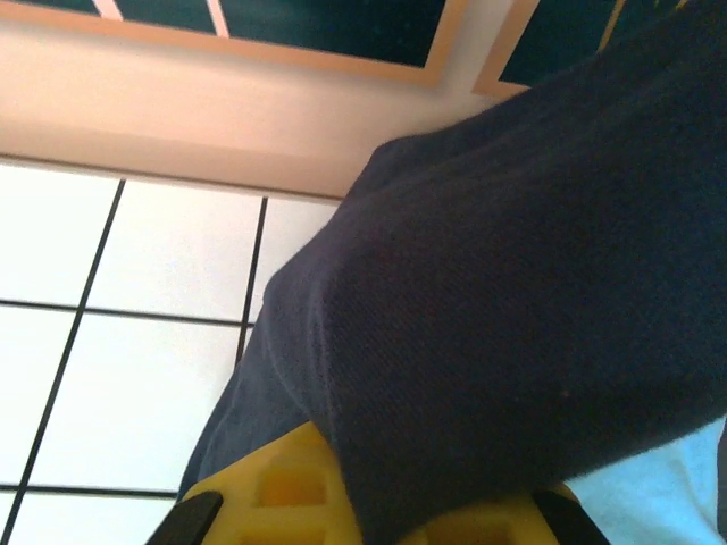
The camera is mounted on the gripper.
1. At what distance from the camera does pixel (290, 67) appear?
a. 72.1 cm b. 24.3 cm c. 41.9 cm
b
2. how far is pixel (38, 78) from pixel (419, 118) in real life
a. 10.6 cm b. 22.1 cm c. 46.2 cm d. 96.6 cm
b
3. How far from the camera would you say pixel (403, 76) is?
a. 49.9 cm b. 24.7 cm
b
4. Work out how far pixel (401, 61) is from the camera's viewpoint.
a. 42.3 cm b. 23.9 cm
b
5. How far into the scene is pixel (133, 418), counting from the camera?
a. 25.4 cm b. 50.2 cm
a
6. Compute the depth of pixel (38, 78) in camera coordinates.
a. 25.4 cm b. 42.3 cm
a
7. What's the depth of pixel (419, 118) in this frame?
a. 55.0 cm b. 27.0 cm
b
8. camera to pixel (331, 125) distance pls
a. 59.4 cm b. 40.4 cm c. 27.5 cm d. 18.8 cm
c
